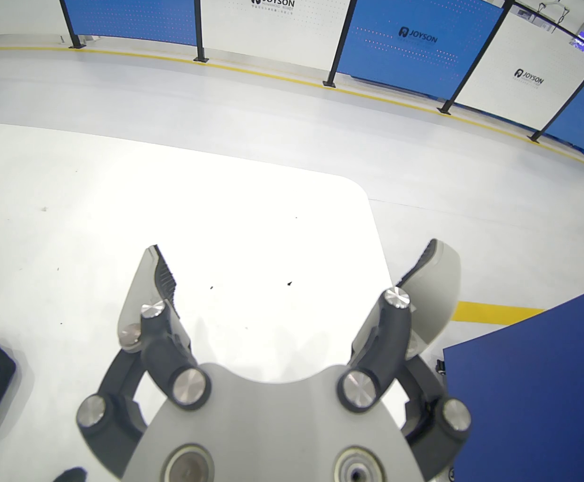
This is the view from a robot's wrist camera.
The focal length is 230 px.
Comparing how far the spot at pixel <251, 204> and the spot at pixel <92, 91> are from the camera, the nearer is the spot at pixel <251, 204>.
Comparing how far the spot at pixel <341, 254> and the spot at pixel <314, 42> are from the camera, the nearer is the spot at pixel <341, 254>.
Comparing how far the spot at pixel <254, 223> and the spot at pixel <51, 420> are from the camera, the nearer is the spot at pixel <51, 420>.
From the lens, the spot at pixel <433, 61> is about 227 centimetres away.
